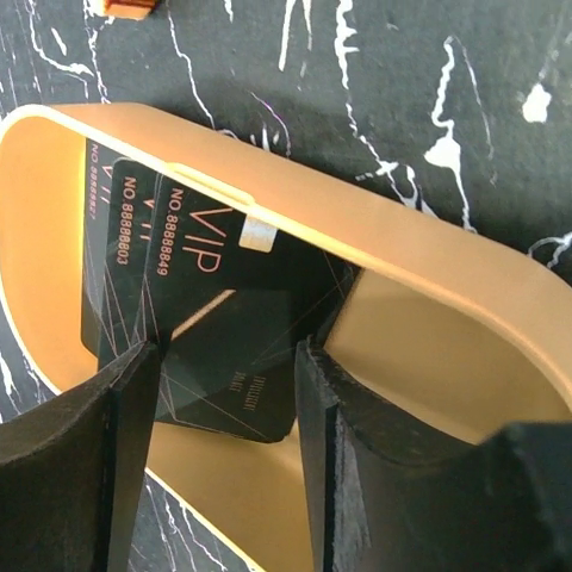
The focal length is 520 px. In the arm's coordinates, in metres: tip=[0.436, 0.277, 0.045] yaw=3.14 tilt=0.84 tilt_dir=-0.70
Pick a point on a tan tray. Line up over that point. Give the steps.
Tan tray: at (470, 336)
Spot straight below the gripper: (234, 346)
Gap right in the picture ~ 0.059 m
Gap up in the picture ~ 0.013 m
Picture right, in the arm's axes = (cos(yaw), sin(yaw)) = (cos(3.14), sin(3.14)) = (-1.000, 0.002)
Picture up, in the arm's axes = (-sin(yaw), cos(yaw)) = (-0.002, -1.000)
Move = gap right * picture right + gap up * picture up = 0.059 * (-1.000, 0.002) + 0.013 * (-0.002, -1.000) = (-0.059, -0.013) m
New position = tip + move = (0.436, 0.277) + (-0.059, -0.013) = (0.377, 0.264) m
Distance to move = sqrt((-0.059)**2 + (-0.013)**2) = 0.060 m
Lined up to begin with (within 0.02 m)? 0.060 >= 0.02, so no
